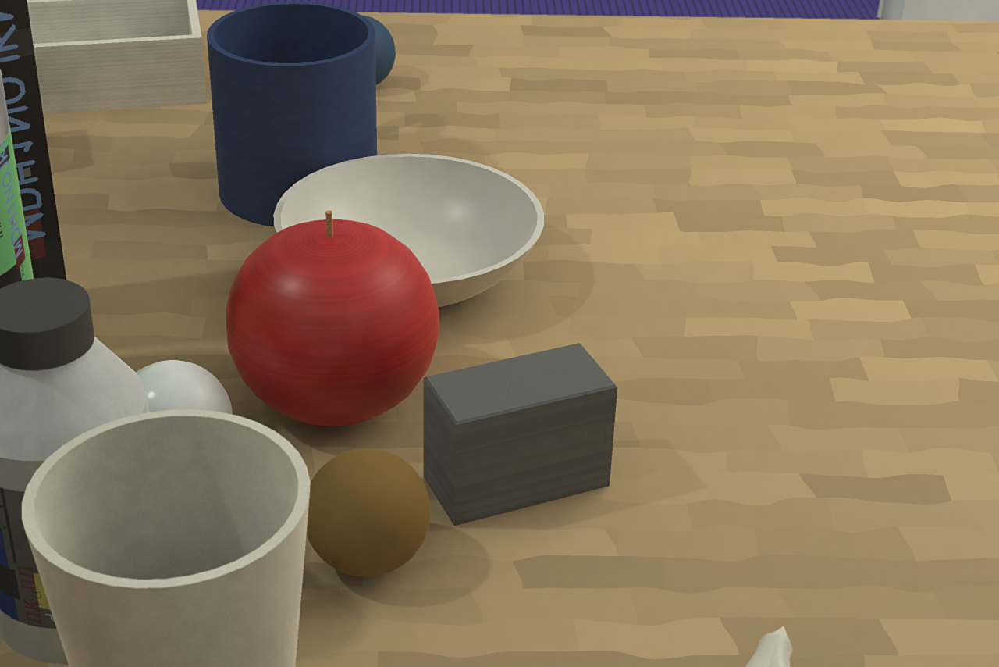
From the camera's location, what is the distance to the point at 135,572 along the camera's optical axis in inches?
17.70

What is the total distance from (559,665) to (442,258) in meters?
0.251

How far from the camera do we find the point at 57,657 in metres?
0.497

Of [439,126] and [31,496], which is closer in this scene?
[31,496]

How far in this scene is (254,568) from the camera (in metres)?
0.386

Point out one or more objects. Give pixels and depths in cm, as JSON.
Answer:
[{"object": "mug", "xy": [288, 101], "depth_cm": 70.1}, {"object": "ball", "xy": [367, 512], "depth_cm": 51.0}]

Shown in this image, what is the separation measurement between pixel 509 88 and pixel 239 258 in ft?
0.744

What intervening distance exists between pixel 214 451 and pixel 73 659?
67 mm

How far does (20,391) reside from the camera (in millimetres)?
455

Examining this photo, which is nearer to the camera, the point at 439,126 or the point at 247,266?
the point at 247,266

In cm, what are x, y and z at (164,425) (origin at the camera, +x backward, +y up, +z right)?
(-43.4, -2.5, -9.2)

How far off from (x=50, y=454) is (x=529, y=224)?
290 millimetres

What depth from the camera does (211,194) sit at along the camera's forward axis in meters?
0.762

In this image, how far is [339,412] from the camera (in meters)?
0.579

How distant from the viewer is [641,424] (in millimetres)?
614

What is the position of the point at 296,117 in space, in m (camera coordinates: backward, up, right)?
(-0.706, 0.096, -0.091)

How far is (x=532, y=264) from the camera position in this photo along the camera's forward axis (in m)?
0.714

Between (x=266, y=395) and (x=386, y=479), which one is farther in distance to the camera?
(x=266, y=395)
